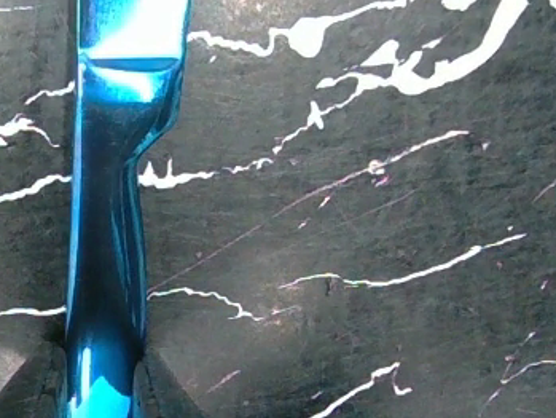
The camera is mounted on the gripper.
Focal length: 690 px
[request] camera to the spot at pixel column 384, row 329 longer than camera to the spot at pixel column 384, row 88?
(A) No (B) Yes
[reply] B
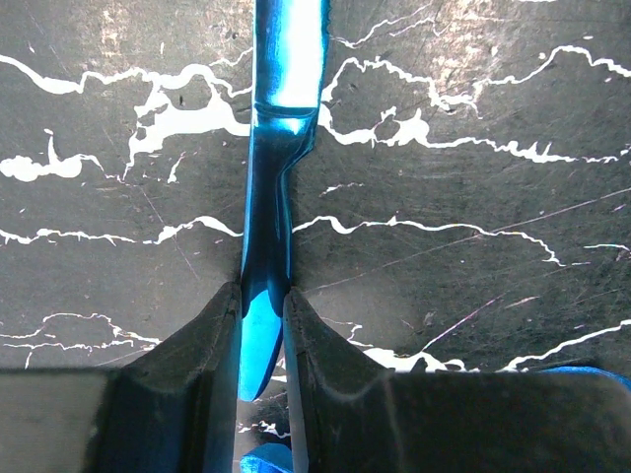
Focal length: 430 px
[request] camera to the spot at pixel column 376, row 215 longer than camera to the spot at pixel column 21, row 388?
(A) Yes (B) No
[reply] A
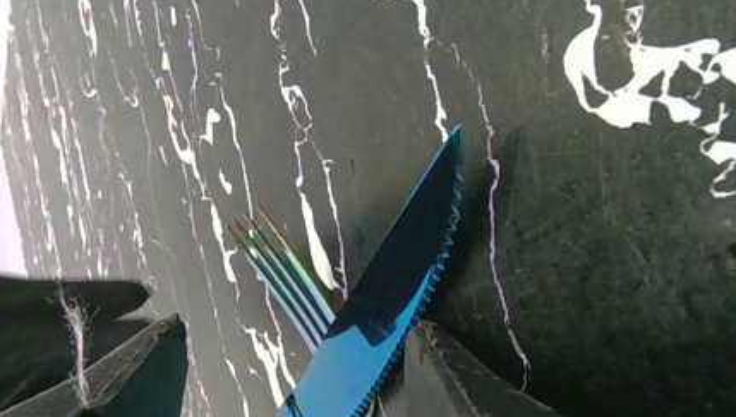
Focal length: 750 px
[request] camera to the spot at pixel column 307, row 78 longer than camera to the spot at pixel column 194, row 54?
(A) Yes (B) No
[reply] B
